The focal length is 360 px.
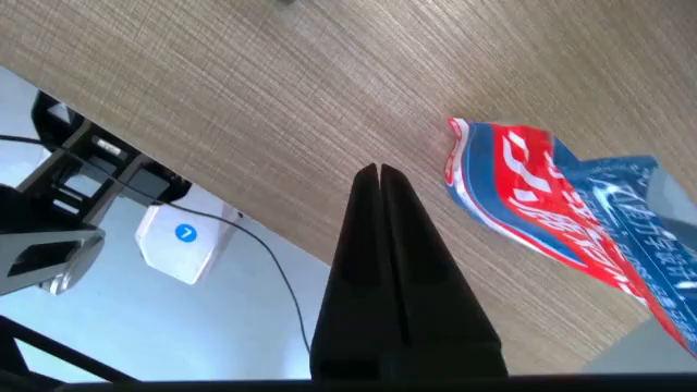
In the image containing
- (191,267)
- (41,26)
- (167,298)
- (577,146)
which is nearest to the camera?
(41,26)

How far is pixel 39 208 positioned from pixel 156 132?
53.5cm

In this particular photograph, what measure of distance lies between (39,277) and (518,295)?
0.580 m

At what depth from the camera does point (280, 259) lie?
1.125 metres

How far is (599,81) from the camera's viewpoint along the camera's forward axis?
233mm

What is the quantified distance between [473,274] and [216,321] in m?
1.101

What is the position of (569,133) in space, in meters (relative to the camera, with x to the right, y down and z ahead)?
(0.154, -0.043, 0.246)

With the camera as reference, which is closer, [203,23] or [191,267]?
[203,23]

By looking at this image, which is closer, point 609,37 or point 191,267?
point 609,37

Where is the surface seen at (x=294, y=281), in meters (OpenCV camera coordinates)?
(-0.167, 0.281, 1.157)

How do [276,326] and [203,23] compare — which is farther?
[276,326]

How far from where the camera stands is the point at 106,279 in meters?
1.089

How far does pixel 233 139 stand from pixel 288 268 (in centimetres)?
95.2

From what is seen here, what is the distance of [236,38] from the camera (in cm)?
21.0

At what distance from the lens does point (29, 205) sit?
0.574 meters

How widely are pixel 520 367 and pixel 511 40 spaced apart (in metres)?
0.288

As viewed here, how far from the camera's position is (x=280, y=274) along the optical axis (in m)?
1.148

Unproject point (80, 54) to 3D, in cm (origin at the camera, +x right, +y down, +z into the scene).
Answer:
(-15.6, -8.2, 20.9)

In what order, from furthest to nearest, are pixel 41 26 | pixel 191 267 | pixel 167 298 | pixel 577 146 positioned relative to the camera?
pixel 167 298
pixel 191 267
pixel 577 146
pixel 41 26

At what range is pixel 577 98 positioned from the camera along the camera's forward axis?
0.237 m

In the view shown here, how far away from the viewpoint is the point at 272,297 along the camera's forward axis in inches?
46.26

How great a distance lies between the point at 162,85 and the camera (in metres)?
0.219

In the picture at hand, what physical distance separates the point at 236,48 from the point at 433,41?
119 mm
